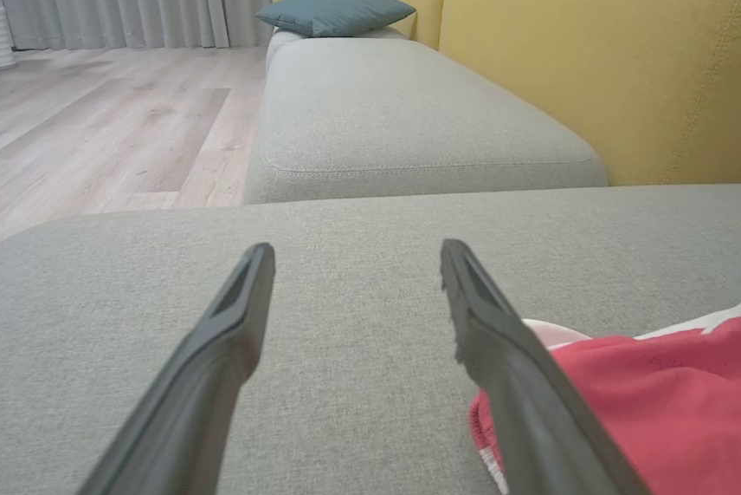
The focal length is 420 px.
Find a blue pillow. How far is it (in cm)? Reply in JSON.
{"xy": [341, 11], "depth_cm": 157.5}
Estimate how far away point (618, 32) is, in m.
0.670
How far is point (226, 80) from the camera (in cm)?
245.5
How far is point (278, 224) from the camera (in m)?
0.387
